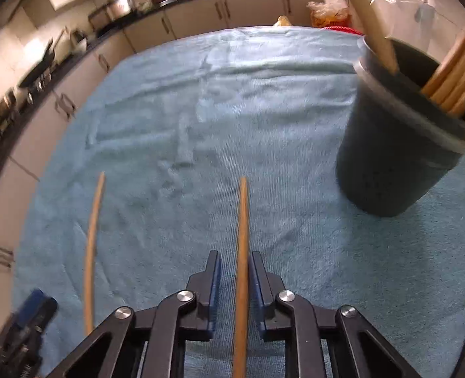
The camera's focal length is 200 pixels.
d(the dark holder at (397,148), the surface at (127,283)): 0.194 m
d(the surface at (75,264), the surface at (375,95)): 0.262 m
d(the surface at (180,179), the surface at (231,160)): 0.045 m
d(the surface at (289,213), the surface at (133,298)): 0.133 m
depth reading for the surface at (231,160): 0.165 m
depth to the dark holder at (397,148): 0.069 m
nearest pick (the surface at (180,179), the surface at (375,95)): the surface at (375,95)
